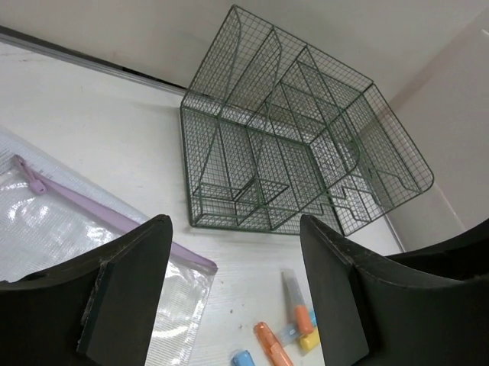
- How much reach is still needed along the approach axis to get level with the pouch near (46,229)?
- around 4.7 inches
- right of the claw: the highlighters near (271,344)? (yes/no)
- yes
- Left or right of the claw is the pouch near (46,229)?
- left
